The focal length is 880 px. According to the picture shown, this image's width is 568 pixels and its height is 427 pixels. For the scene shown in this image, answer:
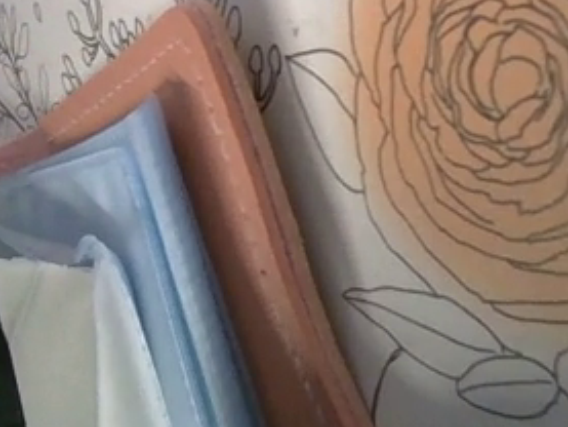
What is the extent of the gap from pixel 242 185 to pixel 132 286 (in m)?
0.020

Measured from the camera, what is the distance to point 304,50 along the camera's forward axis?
0.088 m

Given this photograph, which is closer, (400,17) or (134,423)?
(400,17)

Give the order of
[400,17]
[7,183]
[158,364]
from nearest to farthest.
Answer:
[400,17] → [158,364] → [7,183]

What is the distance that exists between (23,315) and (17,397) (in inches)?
0.58

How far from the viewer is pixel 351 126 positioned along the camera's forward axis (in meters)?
0.085

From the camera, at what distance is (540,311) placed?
0.239 ft

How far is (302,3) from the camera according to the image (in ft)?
0.286

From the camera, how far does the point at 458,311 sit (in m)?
0.080

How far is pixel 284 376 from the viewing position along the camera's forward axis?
0.093 metres

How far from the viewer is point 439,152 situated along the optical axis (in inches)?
3.05

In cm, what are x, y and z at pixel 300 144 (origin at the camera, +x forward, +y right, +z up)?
(9.2, 0.1, 0.7)

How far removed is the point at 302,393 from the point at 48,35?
75 millimetres

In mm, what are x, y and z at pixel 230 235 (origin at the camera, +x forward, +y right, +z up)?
(93, -6, -2)

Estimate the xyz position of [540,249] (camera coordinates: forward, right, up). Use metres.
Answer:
(0.072, 0.020, -0.003)

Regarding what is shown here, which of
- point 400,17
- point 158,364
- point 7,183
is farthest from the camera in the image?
point 7,183

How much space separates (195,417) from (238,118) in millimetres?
32

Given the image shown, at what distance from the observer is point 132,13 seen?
0.114 meters

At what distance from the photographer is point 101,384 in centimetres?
10.6
